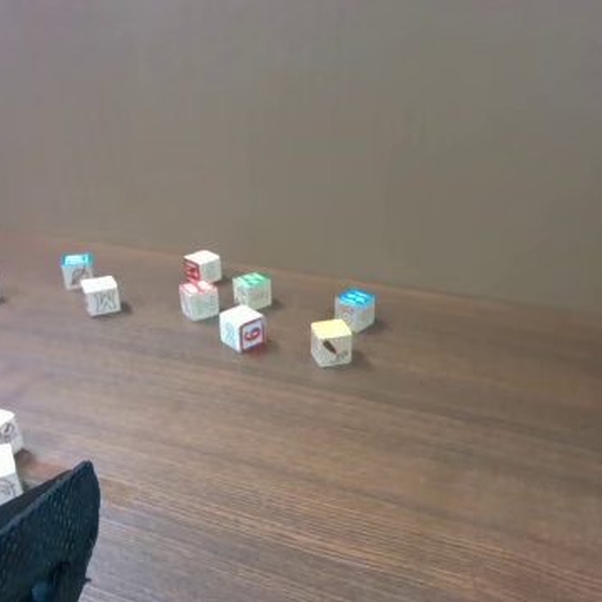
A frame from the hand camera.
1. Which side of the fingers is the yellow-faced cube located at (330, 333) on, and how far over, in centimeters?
left: 3.0
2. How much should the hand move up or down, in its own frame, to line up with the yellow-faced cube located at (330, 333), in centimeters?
down: 15.4
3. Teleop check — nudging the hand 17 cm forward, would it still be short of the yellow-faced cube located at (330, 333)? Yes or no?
yes
